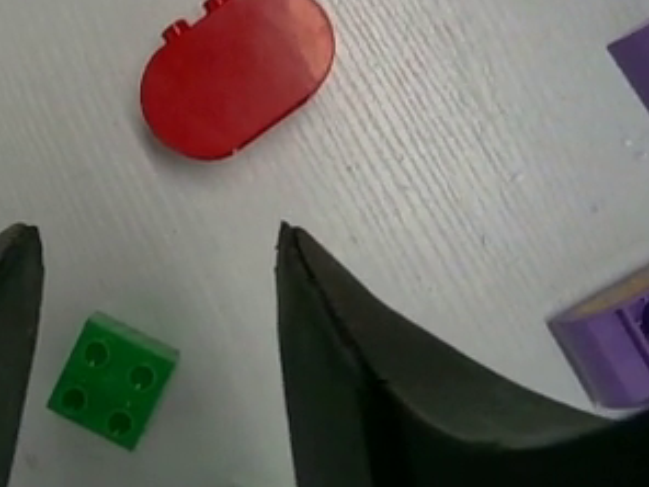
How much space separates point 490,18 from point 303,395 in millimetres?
207

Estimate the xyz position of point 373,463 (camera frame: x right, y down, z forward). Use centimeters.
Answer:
(0.4, 1.8, 7.5)

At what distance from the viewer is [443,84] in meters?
0.292

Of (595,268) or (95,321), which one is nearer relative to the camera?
(95,321)

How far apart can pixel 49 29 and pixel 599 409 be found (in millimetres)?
222

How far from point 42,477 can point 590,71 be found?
228 mm

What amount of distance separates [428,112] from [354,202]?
39mm

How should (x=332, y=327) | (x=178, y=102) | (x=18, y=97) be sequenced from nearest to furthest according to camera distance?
1. (x=332, y=327)
2. (x=178, y=102)
3. (x=18, y=97)

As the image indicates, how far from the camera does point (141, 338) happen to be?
0.920 feet

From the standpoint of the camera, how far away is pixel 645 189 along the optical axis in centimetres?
30.0

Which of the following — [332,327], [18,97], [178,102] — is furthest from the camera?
[18,97]

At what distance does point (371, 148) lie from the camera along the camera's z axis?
0.956ft

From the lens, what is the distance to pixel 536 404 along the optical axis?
8.3 centimetres

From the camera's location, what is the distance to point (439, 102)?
11.51 inches

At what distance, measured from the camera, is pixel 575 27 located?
29.4 cm

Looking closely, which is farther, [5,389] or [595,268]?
[595,268]

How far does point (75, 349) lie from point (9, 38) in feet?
0.355

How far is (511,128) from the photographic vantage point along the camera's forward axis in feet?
0.967

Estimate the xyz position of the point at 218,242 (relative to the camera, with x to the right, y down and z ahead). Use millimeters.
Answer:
(-36, -1, 289)

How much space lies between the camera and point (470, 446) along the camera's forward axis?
0.185 feet

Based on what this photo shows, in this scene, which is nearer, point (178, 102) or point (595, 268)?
point (178, 102)

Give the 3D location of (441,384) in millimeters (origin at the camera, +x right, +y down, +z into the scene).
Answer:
(11, 13, 86)
